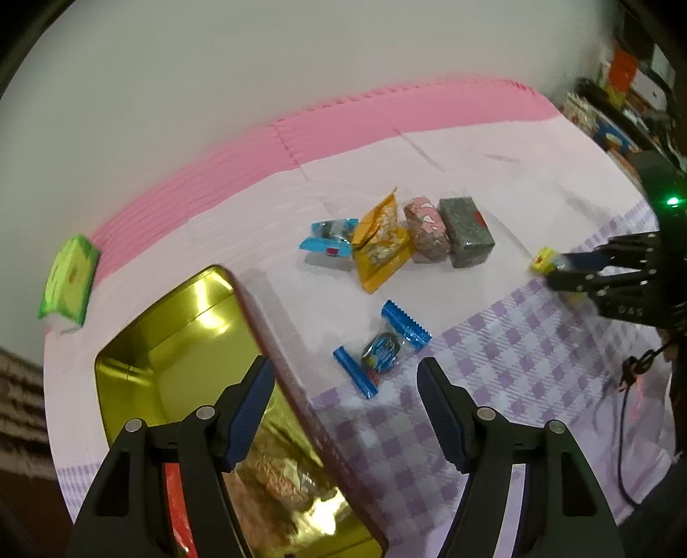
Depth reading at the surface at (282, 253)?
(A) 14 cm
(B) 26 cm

(B) 26 cm

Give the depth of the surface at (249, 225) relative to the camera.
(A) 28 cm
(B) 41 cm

(A) 28 cm

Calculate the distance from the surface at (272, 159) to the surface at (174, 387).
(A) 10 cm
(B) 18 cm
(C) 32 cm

(C) 32 cm

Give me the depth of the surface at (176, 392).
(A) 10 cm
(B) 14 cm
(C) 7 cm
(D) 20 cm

(D) 20 cm

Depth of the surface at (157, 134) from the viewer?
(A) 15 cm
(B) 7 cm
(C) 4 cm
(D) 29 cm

(D) 29 cm

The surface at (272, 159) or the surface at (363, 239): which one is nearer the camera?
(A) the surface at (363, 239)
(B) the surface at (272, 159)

(A) the surface at (363, 239)

